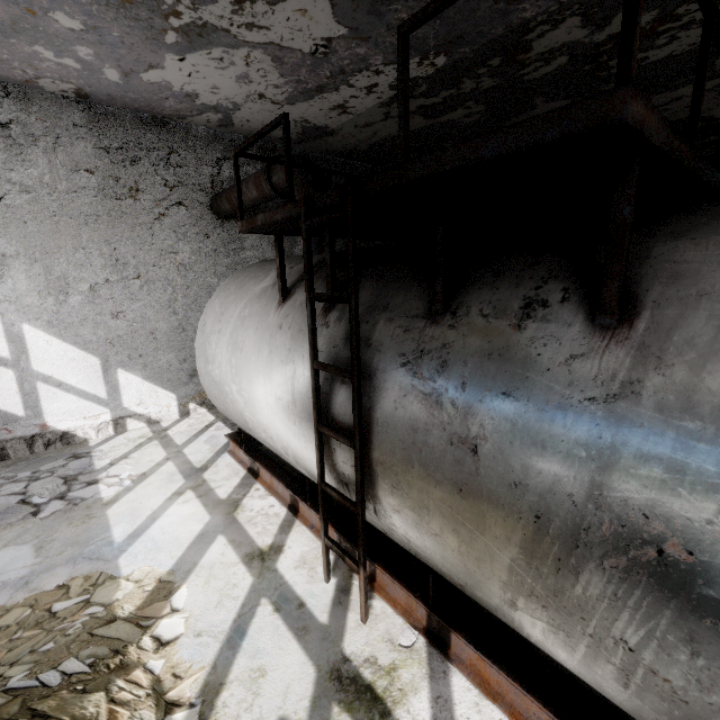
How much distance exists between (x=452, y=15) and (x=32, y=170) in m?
7.78

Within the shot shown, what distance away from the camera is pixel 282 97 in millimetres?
7250

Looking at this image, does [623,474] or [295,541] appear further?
[295,541]

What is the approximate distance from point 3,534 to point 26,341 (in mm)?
3840

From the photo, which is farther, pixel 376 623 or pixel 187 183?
pixel 187 183

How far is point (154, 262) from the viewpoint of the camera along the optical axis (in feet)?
27.1

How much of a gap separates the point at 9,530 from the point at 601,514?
7.16 metres

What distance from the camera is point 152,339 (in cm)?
848

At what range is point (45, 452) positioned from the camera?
7434 mm

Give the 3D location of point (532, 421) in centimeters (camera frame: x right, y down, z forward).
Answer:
(95, 34, 197)

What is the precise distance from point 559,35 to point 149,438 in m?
10.6

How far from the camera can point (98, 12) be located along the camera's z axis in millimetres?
4852

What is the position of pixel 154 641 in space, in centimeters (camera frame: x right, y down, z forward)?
(-195, 267, 342)

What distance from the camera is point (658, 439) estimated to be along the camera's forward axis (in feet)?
5.16

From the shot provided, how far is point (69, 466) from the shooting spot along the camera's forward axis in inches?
267

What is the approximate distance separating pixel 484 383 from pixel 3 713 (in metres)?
3.84

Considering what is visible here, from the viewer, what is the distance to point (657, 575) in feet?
5.10

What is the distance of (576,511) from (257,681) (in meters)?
3.07

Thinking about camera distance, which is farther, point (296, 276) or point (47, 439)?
point (47, 439)

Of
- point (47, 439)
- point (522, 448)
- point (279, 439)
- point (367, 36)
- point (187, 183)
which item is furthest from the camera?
point (187, 183)

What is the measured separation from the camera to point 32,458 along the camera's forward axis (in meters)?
7.21

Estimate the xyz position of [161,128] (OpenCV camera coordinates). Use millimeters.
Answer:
(-4397, -5120, 7973)

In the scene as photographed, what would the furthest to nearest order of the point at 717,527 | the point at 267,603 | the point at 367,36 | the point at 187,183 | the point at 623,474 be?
1. the point at 187,183
2. the point at 367,36
3. the point at 267,603
4. the point at 623,474
5. the point at 717,527
